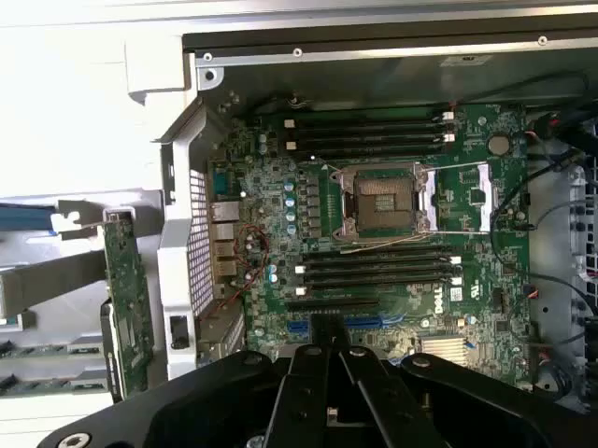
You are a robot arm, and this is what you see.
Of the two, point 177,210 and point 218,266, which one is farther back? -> point 218,266
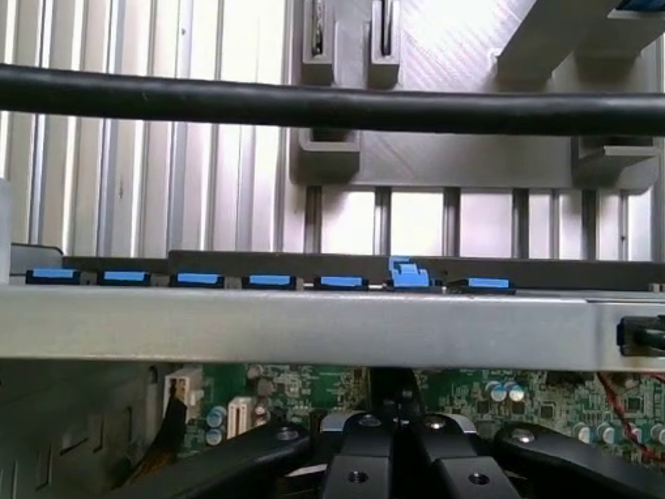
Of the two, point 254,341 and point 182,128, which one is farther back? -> point 182,128
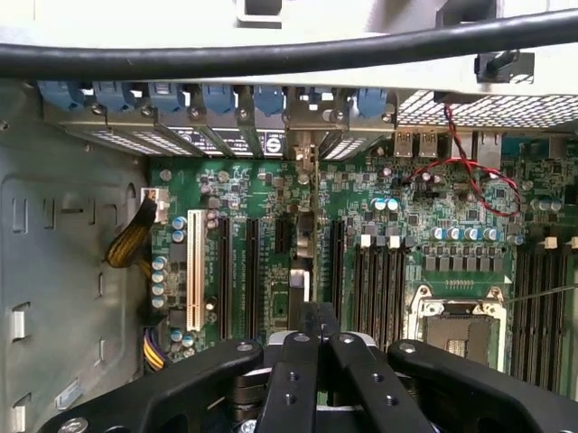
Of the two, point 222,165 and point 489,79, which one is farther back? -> point 222,165
